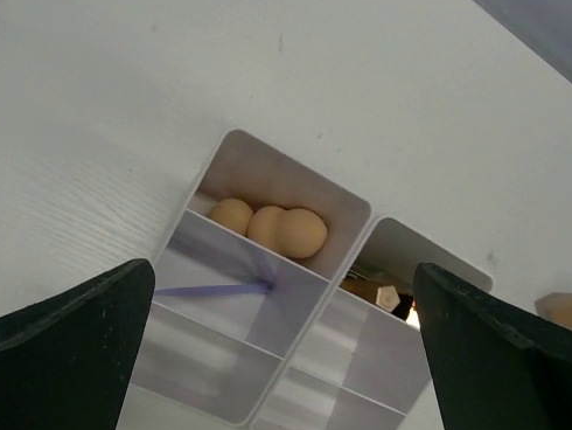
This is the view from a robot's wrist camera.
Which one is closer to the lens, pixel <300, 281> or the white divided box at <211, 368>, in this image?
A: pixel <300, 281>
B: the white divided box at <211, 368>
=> A
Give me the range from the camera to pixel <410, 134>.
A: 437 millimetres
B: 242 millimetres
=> A
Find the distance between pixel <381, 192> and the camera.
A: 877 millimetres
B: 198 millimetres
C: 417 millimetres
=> C
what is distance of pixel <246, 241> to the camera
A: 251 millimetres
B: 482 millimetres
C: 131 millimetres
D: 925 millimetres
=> A
